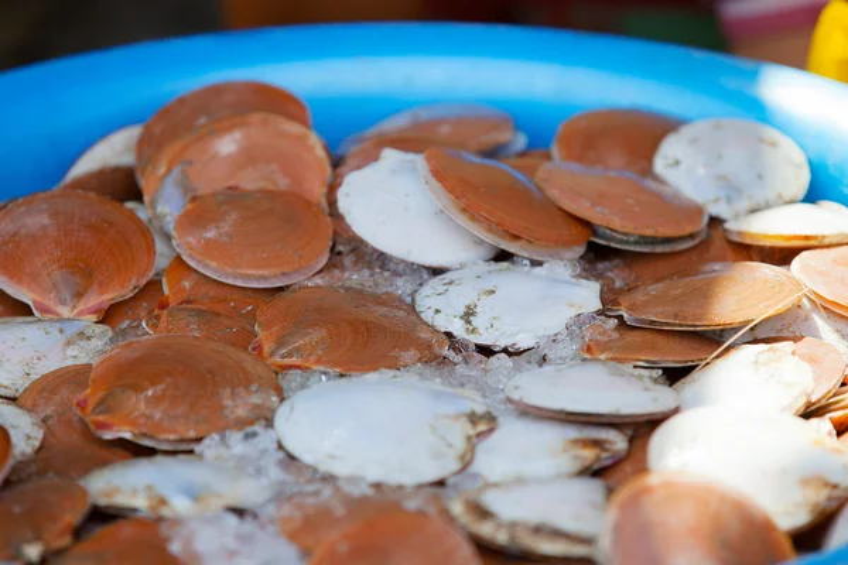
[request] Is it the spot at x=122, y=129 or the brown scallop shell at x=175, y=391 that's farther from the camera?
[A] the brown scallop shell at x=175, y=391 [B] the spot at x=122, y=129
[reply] B
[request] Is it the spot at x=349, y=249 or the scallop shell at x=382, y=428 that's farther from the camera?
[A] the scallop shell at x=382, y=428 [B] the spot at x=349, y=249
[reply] B
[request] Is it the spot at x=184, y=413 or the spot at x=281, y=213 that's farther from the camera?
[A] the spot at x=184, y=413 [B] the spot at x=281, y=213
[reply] B
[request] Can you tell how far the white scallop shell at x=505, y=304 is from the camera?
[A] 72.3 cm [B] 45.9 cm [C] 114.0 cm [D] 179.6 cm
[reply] A
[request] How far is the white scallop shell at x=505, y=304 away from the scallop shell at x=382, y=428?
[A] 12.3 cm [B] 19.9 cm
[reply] A
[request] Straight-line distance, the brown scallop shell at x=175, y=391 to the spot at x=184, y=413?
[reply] 1.1 cm
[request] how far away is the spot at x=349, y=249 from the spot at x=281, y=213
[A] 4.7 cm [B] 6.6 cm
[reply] A
